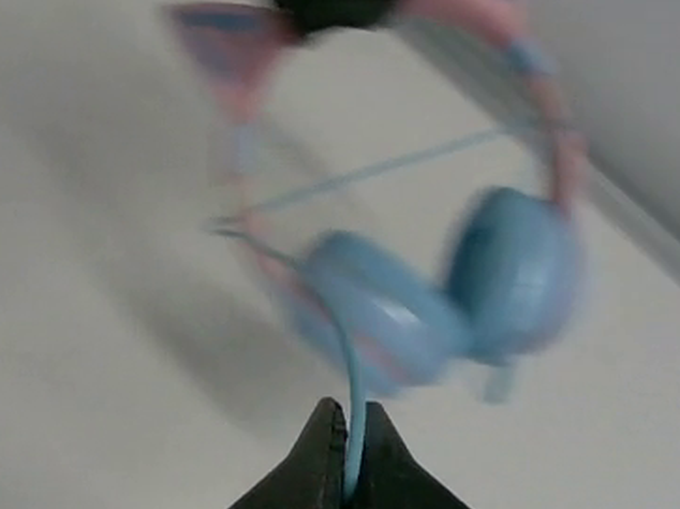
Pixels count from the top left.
Question: What's the light blue ear cup at (x=516, y=262)'s width? Report lengths in cm. Just the number.
Answer: 6.5

Question: What is the distance between the camera and the headphones at (x=502, y=296)? Report lengths in cm. Just the number.
Answer: 35.5

Question: Any idea how far the light blue ear cup at (x=516, y=262) is from the headphones at (x=502, y=296)? Report lengths in cm. Just the number.
Answer: 1.7

